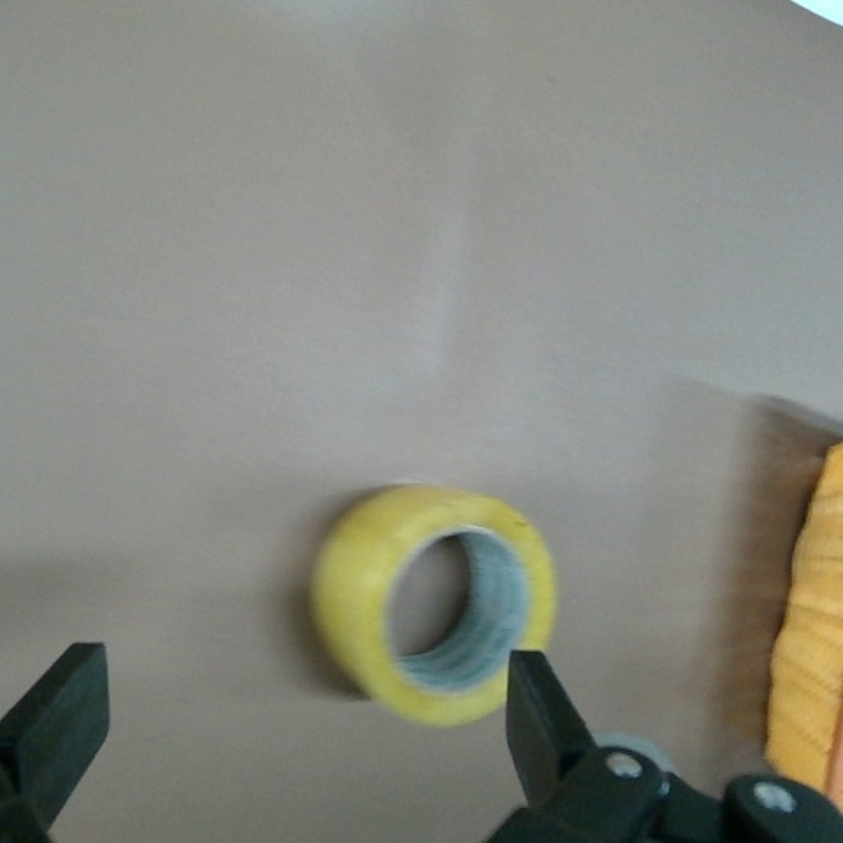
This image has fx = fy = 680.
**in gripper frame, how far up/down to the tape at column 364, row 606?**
down: 1.0 in

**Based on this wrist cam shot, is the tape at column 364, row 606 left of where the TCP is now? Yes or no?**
no

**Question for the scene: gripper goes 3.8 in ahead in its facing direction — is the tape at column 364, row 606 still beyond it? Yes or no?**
yes

